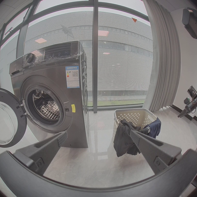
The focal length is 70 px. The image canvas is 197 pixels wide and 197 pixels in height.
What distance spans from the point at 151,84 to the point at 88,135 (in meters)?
1.30

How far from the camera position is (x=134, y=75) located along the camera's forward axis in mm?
1110

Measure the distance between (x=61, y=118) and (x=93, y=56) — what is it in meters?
0.84

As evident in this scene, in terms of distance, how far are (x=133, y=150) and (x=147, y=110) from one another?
0.41 metres

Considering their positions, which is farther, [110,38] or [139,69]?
[139,69]

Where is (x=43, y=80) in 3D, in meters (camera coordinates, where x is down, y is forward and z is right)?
(-0.102, 0.297, -0.305)

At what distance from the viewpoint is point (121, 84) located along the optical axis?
1.17 meters

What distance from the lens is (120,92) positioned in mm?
1228

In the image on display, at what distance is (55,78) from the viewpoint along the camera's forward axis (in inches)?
11.72

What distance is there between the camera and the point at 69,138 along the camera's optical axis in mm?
473

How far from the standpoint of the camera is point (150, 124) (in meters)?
0.41

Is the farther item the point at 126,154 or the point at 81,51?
the point at 126,154

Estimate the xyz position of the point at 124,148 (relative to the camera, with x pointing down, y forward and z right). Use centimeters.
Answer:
(33.3, 36.3, 17.7)

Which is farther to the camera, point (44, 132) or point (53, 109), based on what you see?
point (53, 109)

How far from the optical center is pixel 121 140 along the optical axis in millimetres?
374

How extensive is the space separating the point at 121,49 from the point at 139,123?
1129mm

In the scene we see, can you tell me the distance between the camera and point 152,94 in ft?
3.29
